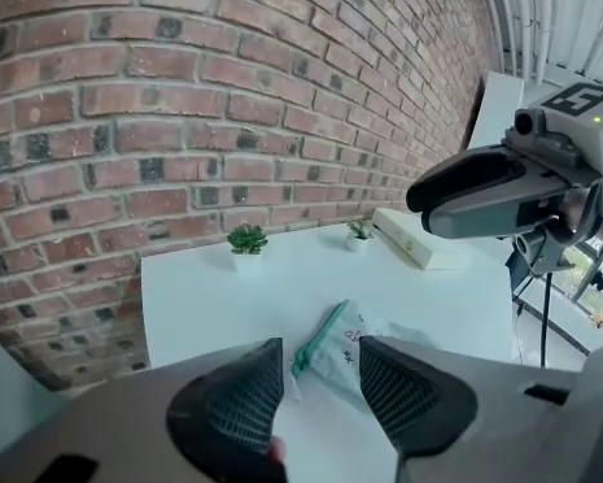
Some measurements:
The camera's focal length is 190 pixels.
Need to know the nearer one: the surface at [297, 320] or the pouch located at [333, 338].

The pouch located at [333, 338]

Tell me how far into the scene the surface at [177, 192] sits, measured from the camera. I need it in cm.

33.6 centimetres

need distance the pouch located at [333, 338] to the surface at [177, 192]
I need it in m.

0.365 metres

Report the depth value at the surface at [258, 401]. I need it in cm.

7.2 centimetres

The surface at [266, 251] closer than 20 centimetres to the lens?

No

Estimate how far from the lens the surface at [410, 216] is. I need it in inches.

29.4 inches

